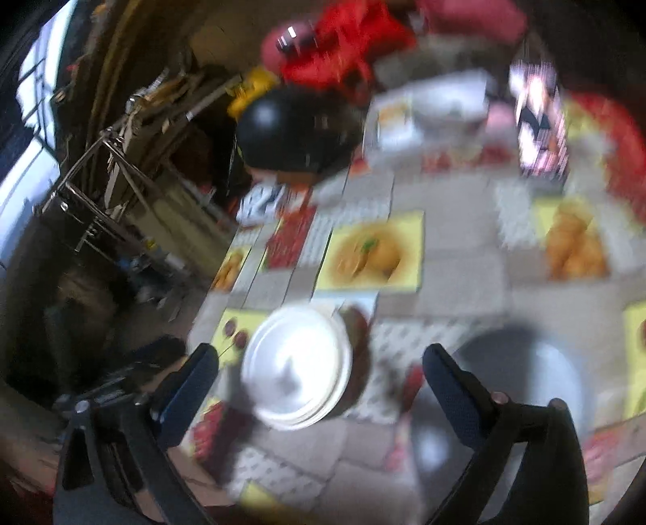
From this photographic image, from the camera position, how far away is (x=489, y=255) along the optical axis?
0.24 metres

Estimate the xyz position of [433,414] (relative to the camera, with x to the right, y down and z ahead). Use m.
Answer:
(0.105, 0.130, 0.187)

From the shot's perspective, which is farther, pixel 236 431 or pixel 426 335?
pixel 236 431

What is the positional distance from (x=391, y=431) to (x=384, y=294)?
0.16 m

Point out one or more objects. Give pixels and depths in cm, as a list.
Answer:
- white bowl (296,363): 30.4 cm

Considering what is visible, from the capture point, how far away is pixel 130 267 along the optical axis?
2486 mm

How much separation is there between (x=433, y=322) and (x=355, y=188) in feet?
0.98

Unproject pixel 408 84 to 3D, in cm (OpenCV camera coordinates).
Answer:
(24.7, -52.8, 51.6)

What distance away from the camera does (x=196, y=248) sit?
5.058 ft

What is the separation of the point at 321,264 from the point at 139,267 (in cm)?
309.3

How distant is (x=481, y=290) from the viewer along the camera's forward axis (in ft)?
0.75

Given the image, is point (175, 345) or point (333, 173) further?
point (333, 173)

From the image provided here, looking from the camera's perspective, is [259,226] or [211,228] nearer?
[259,226]

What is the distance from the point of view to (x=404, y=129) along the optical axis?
0.36m

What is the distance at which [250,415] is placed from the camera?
313 millimetres

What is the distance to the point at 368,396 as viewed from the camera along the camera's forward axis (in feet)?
0.80

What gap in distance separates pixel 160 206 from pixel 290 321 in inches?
55.79

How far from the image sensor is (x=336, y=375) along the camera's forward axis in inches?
8.66
